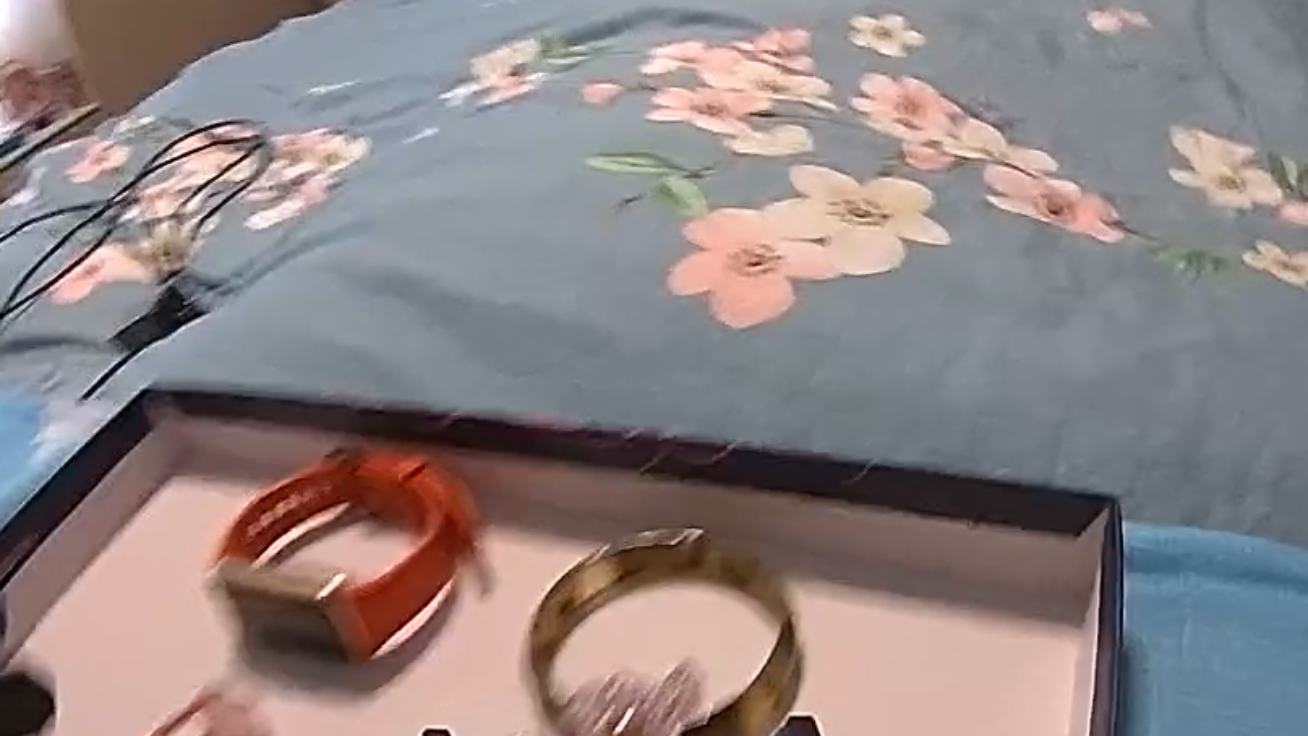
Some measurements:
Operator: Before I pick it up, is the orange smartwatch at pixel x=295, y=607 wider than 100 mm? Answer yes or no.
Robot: No
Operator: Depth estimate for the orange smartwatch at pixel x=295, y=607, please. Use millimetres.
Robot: 233
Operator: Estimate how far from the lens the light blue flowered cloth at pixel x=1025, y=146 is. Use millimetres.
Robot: 600
